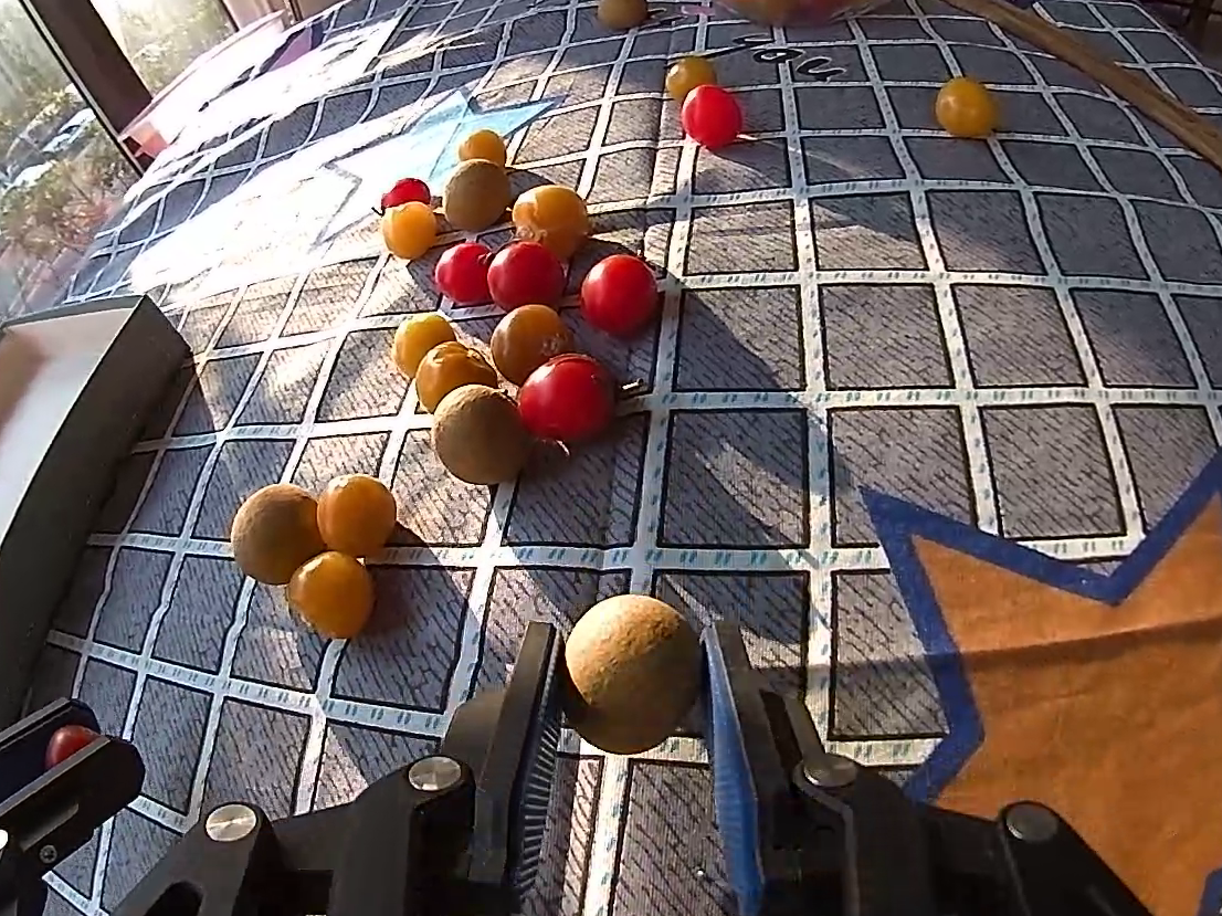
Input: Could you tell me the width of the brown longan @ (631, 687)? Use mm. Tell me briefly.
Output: Measured across, the brown longan @ (631, 687) comes to 22mm.
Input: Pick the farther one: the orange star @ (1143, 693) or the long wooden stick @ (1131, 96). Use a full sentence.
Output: Comparing how far the orange star @ (1143, 693) and the long wooden stick @ (1131, 96) are from the camera, the farther is the long wooden stick.
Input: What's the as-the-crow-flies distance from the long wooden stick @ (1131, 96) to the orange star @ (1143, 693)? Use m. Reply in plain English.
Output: Straight-line distance, the long wooden stick @ (1131, 96) to the orange star @ (1143, 693): 0.265m.
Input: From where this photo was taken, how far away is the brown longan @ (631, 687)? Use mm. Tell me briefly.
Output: The brown longan @ (631, 687) sits 106mm from the camera.
